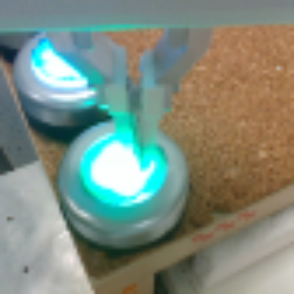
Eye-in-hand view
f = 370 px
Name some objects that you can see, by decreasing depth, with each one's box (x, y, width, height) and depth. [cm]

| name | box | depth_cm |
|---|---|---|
| silver round push light | [14, 35, 88, 91] | 20.8 |
| silver round push light | [60, 122, 129, 126] | 17.4 |

